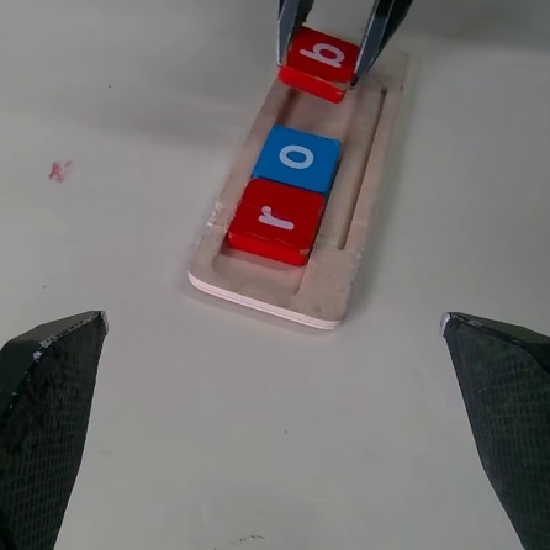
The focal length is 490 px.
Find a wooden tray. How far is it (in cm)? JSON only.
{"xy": [310, 294], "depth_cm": 17.4}
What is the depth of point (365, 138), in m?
0.216
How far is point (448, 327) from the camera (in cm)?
9.8
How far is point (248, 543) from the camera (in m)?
0.138
